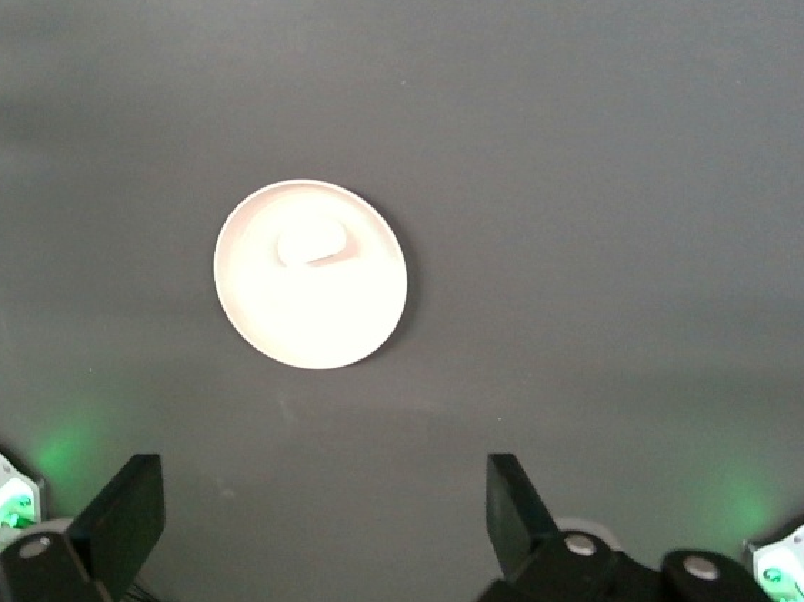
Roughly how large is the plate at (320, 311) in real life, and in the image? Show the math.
True span ≈ 19.1 cm
Edge pixels: (214, 274), (406, 274)
Span in pixels = 406 - 214 = 192 px
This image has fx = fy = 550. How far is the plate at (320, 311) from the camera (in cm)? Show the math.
Distance = focal length × true span / span in pixels = 550 × 19.1 / 192 = 54.7 cm
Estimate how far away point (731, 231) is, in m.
0.491
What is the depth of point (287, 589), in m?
0.702
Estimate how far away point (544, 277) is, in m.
0.530
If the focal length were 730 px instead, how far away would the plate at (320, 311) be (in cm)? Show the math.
Distance = focal length × true span / span in pixels = 730 × 19.1 / 192 = 72.6 cm
